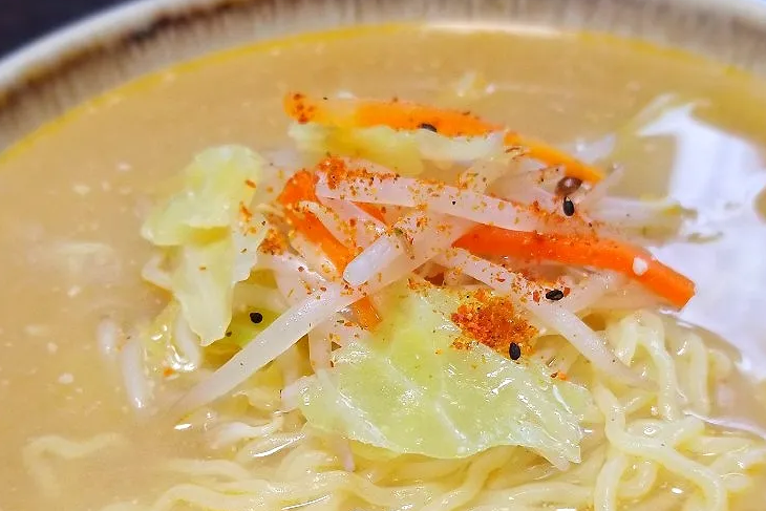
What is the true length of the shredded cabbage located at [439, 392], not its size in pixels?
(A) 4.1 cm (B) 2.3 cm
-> A
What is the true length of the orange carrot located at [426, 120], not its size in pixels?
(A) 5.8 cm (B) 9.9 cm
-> A
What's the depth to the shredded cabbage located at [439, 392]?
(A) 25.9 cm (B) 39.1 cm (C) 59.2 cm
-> A
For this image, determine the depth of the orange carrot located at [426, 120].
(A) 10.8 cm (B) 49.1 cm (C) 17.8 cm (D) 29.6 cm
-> D
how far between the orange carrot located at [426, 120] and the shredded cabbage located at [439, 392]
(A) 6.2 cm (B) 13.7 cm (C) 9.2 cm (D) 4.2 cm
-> A
